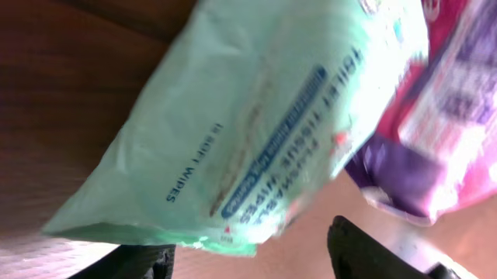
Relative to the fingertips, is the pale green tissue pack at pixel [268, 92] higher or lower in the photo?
higher
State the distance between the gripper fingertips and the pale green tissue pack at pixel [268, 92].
2.2 in
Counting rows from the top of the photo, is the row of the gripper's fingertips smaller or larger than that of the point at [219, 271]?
smaller
